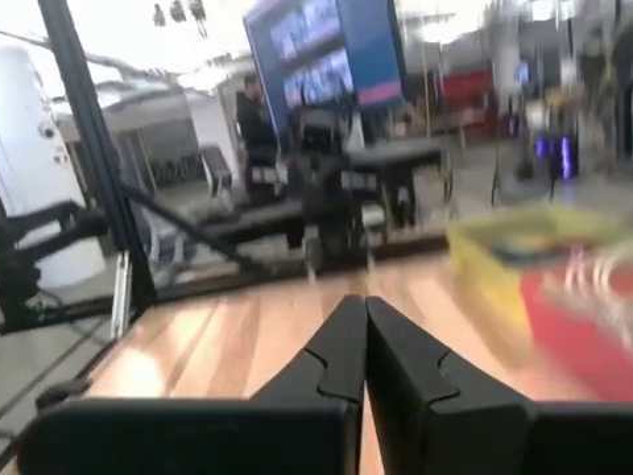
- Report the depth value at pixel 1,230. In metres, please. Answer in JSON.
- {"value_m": 0.744}
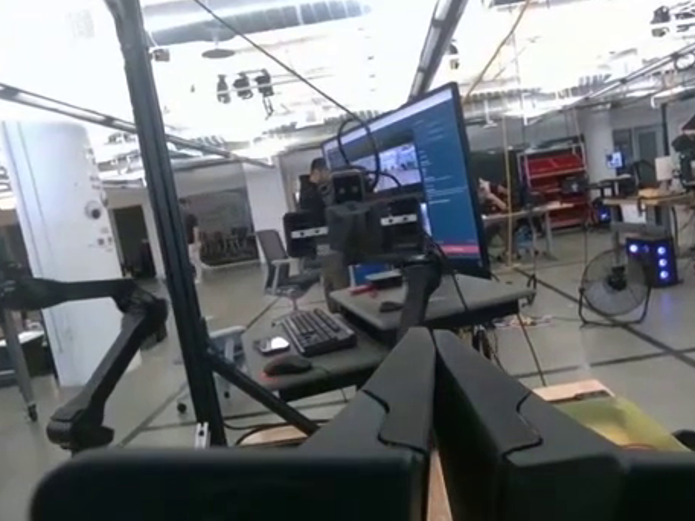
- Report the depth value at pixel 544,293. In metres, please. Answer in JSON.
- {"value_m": 4.627}
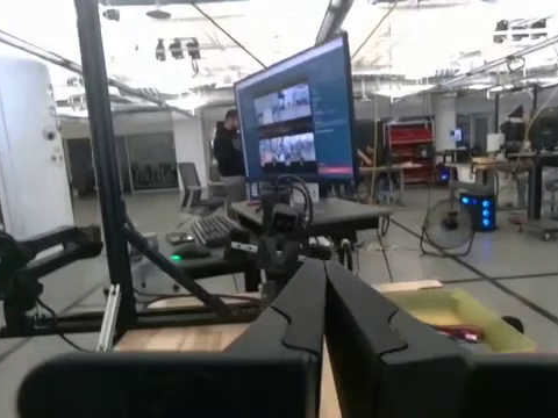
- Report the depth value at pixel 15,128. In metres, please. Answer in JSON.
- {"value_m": 3.562}
